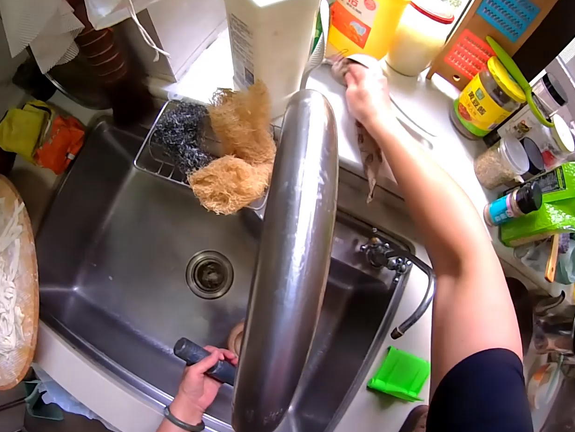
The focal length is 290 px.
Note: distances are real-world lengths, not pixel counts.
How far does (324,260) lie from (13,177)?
0.683 metres

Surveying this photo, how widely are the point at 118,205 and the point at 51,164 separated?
24.8 cm

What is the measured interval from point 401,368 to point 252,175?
379mm

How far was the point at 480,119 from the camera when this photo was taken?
37.1cm

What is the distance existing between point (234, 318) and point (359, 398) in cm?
33.9

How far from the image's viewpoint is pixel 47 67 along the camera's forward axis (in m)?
0.215

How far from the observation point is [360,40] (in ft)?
1.286

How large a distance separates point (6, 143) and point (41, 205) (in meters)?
0.188

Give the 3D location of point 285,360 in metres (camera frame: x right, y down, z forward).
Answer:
(0.000, 0.049, 0.088)

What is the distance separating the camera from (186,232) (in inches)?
25.67

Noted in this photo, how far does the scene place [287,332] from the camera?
0.285 feet

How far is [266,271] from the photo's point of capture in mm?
87

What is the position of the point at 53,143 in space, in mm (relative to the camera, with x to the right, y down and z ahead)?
(-445, -150, 404)

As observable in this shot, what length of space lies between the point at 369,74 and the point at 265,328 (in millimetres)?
379

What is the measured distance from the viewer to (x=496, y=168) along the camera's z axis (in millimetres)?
362

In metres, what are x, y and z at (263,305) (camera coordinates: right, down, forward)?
(-0.007, 0.028, 0.086)

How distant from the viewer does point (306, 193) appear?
0.095 meters

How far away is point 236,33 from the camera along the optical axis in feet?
0.870
